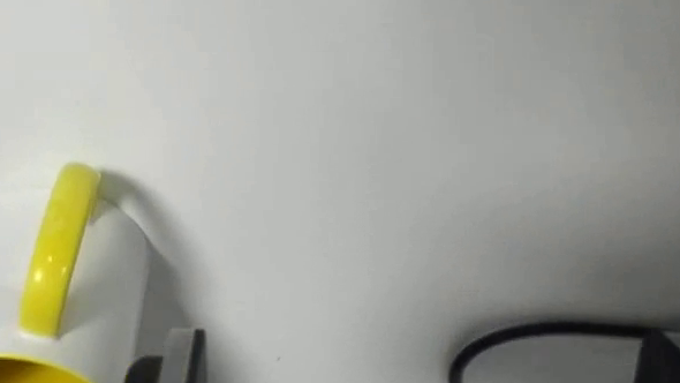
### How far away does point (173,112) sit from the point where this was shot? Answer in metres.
0.326m

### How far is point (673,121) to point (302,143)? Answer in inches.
6.0in

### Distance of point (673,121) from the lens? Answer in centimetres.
34.4cm

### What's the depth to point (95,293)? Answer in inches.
12.2in

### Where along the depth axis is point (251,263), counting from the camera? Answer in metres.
0.384m

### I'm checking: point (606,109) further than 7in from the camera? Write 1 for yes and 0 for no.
1

